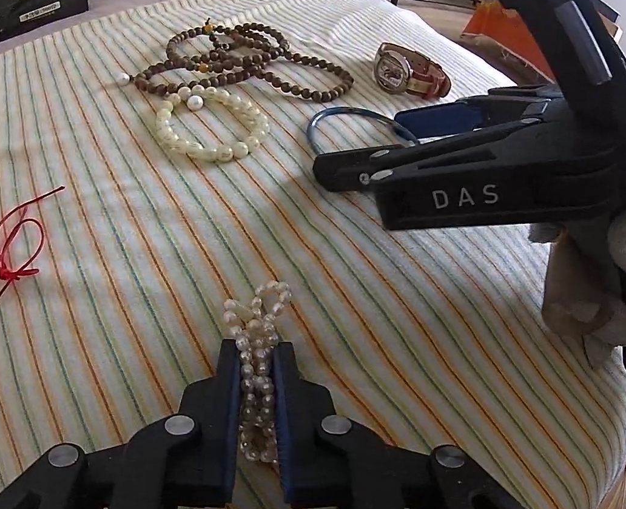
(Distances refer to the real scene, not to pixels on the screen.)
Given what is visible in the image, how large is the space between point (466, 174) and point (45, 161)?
0.603ft

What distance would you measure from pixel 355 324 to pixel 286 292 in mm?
28

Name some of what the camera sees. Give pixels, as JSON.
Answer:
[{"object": "white pearl necklace", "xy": [258, 327]}]

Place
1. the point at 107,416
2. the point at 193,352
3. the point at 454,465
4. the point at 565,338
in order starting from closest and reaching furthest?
the point at 454,465 → the point at 107,416 → the point at 193,352 → the point at 565,338

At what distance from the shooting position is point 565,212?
91mm

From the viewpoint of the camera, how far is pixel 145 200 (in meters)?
0.15

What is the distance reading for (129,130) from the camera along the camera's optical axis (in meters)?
0.17

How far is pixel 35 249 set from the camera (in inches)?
4.71

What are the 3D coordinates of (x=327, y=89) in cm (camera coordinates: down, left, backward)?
(-10.7, -1.2, -22.8)

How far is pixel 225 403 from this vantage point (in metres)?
0.08

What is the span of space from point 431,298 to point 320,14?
308 millimetres

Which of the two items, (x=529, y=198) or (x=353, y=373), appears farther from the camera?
(x=353, y=373)

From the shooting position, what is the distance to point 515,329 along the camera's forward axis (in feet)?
0.49

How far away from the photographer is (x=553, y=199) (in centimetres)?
9.2

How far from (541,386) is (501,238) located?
79 millimetres

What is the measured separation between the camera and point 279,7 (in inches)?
12.32

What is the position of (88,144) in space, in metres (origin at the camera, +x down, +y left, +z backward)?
(-0.057, 0.111, -0.158)
